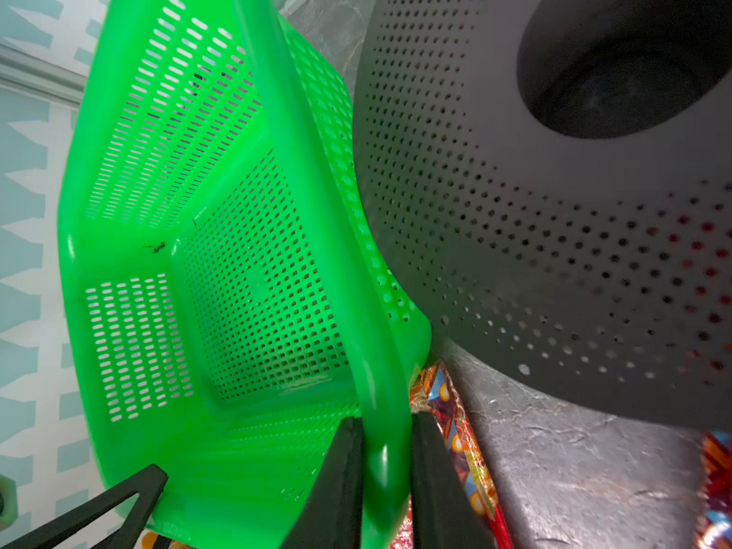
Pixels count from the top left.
Estimate the camera's range to the spot at (x=105, y=142).
Maybe 9.3 inches.
Which is the more faraway one, the spot at (x=310, y=275) or the spot at (x=649, y=104)?
That's the spot at (x=310, y=275).
Given the spot at (x=38, y=148) and the spot at (x=601, y=148), return the one closer to the camera.
The spot at (x=601, y=148) is in front.
Is the spot at (x=686, y=438) more distant from the camera than 2 inches?
Yes
If you stretched a string from the spot at (x=686, y=438) straight to the spot at (x=601, y=148), how long would it be?
I get 4.6 inches.
For this image, determine the depth of the spot at (x=714, y=501).
That's 3.7 inches.
How far from the spot at (x=649, y=104) is the spot at (x=105, y=142)?
Roughly 13.0 inches.
